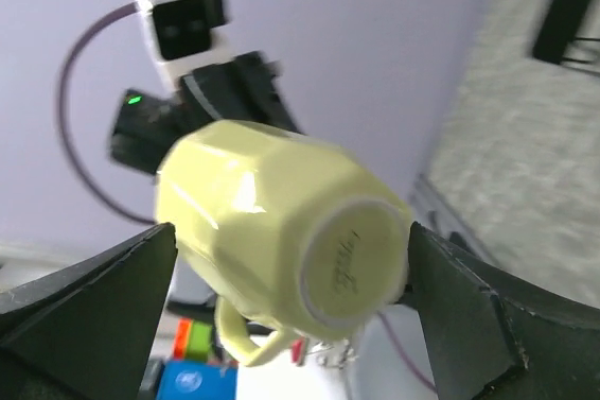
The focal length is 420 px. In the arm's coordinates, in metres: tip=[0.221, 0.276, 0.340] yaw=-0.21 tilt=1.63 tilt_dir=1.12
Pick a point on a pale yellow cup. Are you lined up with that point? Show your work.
Pale yellow cup: pixel (295, 235)
Spot straight below the gripper: (289, 232)
Error right in the image ≈ 0.015 m
Error up in the image ≈ -0.017 m
Image right, in the arm's axes = (cos(yaw), sin(yaw)) = (cos(-0.21), sin(-0.21)) = (0.978, -0.208)
Image up, in the arm's axes = (-sin(yaw), cos(yaw)) = (0.208, 0.978)
Move = error right × image right + error up × image up = 0.015 × (0.978, -0.208) + (-0.017) × (0.208, 0.978) = (0.011, -0.020) m
Goal = tip + move = (0.221, 0.276) + (0.011, -0.020) = (0.232, 0.256) m
Length of the move = √(0.011² + (-0.020)²) = 0.023 m
Lined up (within 0.02 m)? 0.023 ≥ 0.02, so no
